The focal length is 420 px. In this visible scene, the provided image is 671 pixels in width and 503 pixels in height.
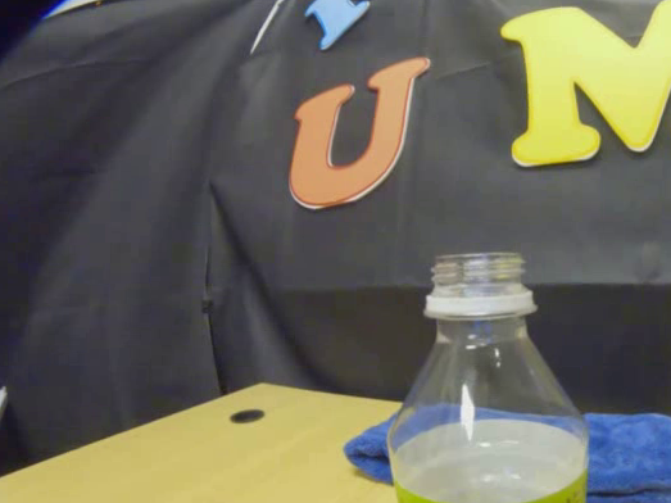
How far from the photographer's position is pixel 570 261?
407mm

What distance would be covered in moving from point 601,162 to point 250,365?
800 mm

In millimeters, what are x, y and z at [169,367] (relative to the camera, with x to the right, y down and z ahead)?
(-417, 269, 905)

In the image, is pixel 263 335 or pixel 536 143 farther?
pixel 263 335

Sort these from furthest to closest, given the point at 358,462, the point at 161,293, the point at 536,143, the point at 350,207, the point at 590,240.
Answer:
1. the point at 161,293
2. the point at 350,207
3. the point at 536,143
4. the point at 590,240
5. the point at 358,462

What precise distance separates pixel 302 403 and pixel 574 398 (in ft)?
1.408

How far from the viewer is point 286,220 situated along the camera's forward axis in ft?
2.706

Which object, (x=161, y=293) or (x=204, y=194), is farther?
(x=204, y=194)

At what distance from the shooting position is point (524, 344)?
0.316ft

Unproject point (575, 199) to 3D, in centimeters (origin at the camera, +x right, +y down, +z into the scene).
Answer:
(26.5, -8.0, 41.5)

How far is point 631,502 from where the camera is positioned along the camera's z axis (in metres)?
0.188

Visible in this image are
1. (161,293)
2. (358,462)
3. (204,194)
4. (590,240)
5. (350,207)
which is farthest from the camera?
(204,194)

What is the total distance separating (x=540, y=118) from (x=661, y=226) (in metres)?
0.224

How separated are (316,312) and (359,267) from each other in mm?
133

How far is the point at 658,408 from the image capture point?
322 millimetres

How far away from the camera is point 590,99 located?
1.369 feet

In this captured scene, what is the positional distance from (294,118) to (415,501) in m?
0.930

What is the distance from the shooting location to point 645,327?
0.336 meters

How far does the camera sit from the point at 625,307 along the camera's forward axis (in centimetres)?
35.4

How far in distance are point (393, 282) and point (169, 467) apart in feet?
1.392

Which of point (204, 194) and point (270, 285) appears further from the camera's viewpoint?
point (204, 194)

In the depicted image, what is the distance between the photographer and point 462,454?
3.32 inches

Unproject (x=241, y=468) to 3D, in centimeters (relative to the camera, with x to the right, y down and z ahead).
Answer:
(-12.9, 25.9, 40.7)
